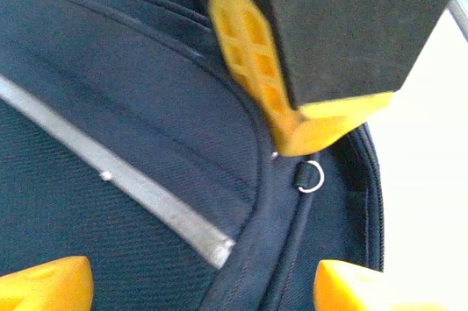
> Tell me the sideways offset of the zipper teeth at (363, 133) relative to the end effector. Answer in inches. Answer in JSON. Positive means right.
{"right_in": 3}
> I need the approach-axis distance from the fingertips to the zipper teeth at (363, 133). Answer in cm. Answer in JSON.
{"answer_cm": 8}
